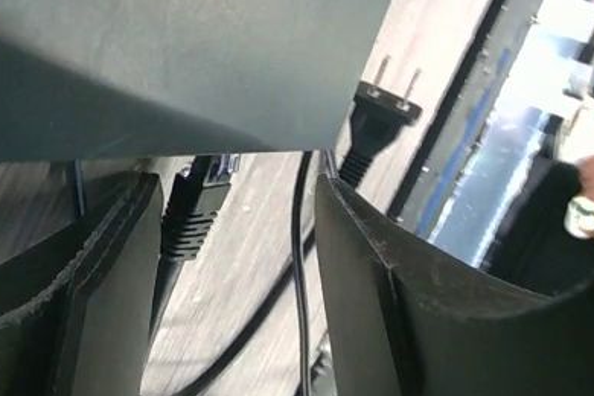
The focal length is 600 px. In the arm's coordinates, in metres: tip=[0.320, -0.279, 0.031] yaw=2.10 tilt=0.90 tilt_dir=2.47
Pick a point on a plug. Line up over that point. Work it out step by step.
Plug: at (197, 198)
Spot straight below the gripper: (218, 178)
Offset right in the picture ≈ -0.007 m
Offset up in the picture ≈ -0.003 m
Picture right, in the arm's axes = (cos(yaw), sin(yaw)) = (cos(2.10), sin(2.10)) = (-0.505, 0.863)
Picture up, in the arm's axes = (-sin(yaw), cos(yaw)) = (-0.863, -0.505)
Move = offset right * picture right + offset up * picture up = -0.007 * (-0.505, 0.863) + (-0.003) * (-0.863, -0.505) = (0.006, -0.005) m
New position = tip + move = (0.320, -0.279) + (0.006, -0.005) = (0.326, -0.284) m
Length of the move = sqrt(0.006^2 + (-0.005)^2) = 0.008 m
Lined up before moving (within 0.02 m)? 0.008 < 0.02, so yes
